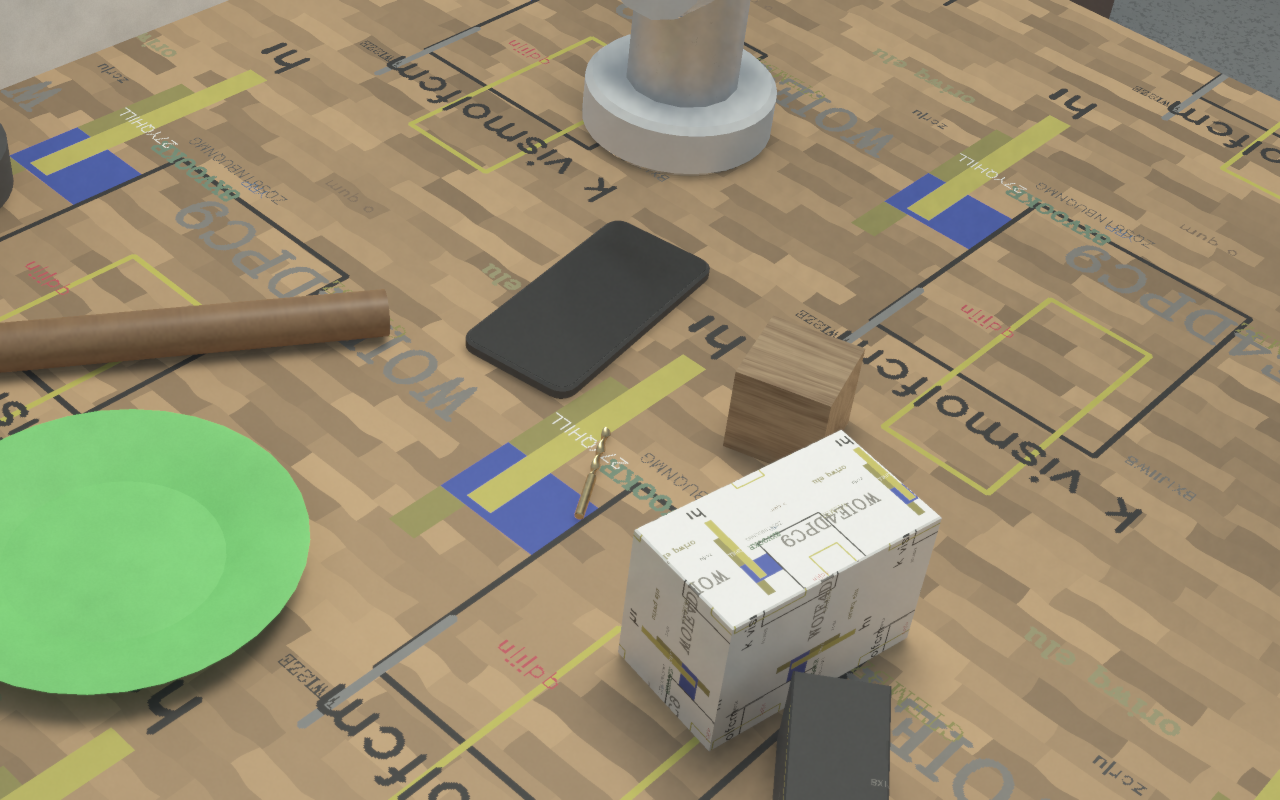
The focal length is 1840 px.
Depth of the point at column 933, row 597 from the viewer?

The depth of the point at column 933, row 597 is 87.2 cm.

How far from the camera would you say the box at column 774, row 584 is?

The distance from the camera to the box at column 774, row 584 is 75.8 cm.

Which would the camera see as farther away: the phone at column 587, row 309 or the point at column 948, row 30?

Of the two, the phone at column 587, row 309 and the point at column 948, row 30, the farther is the point at column 948, row 30.

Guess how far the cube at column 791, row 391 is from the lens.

The cube at column 791, row 391 lies at roughly 89.6 cm from the camera.

